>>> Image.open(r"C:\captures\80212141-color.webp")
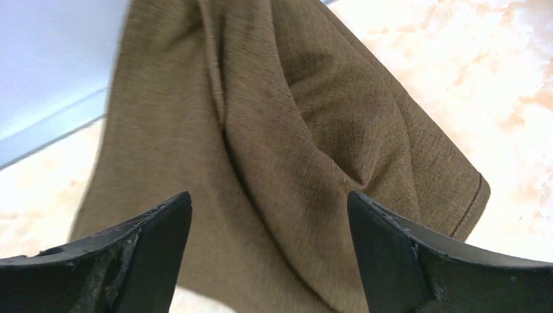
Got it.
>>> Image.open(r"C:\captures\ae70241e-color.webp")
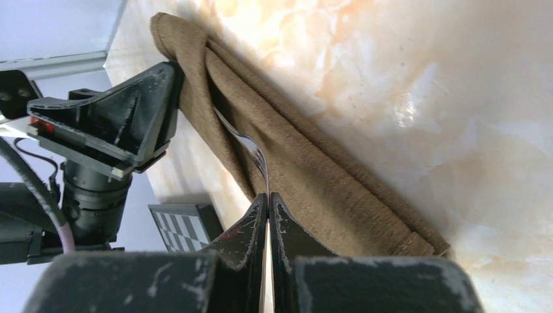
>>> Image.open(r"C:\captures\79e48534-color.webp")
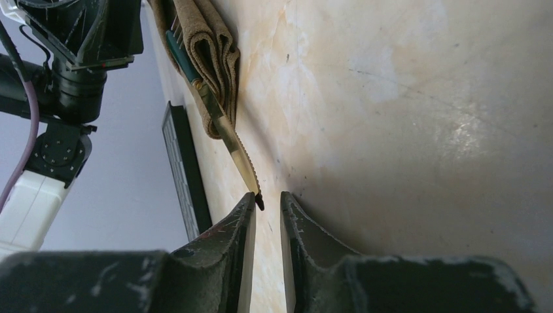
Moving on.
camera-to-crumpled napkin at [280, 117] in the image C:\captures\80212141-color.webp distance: 16.4 centimeters
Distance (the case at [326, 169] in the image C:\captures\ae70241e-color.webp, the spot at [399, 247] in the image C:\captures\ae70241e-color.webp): 5.0 centimeters
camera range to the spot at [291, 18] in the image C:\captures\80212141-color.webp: 19.7 centimeters
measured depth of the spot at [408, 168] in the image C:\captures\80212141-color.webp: 20.0 centimeters
